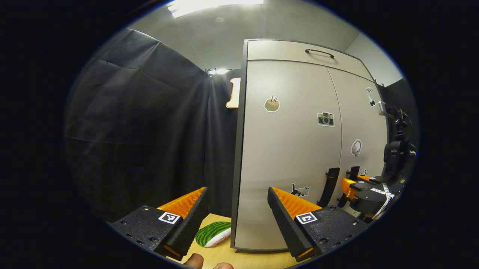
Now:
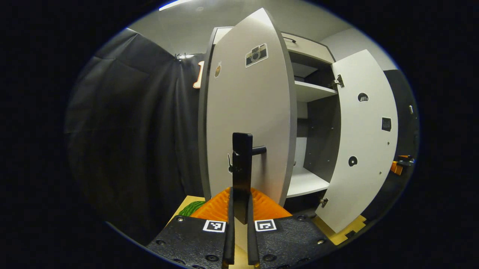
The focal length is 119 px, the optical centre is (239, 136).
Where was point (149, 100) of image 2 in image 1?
[180, 117]
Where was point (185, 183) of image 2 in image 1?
[210, 202]
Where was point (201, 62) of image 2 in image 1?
[233, 80]
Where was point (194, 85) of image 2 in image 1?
[227, 104]
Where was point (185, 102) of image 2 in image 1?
[217, 122]
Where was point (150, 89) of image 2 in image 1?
[180, 106]
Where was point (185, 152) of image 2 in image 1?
[214, 172]
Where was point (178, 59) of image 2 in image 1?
[209, 75]
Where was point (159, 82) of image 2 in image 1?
[190, 99]
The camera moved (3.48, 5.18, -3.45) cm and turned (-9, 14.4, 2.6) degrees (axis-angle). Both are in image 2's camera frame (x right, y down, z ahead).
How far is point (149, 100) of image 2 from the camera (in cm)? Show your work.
Match in image 1: (180, 117)
Lens distortion: too large to triangulate
Estimated depth ~ 55.3 cm
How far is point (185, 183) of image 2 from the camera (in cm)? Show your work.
Match in image 1: (210, 202)
Lens distortion: too large to triangulate
Estimated depth ~ 94.5 cm
